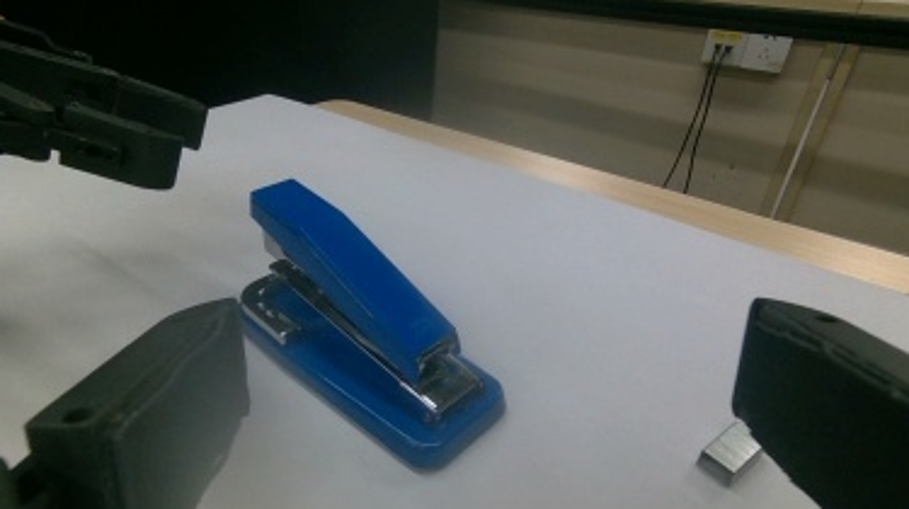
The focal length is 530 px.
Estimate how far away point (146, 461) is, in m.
0.060
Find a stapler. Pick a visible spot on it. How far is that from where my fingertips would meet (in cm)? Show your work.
Where the fingertips would meet: at (482, 313), depth ≈ 11.2 cm
Stapler: at (342, 318), depth ≈ 21.7 cm
Forward = object depth − fingertip depth = 21.7 − 11.2 = 10.5 cm
Right of the fingertips ≈ -4.9 cm
Down from the fingertips ≈ 0.8 cm
Total distance = √(forward² + right² + down²) = √(10.5² + (-4.9)² + 0.8²) = 11.6 cm
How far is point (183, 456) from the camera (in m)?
0.069
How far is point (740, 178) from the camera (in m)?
1.317
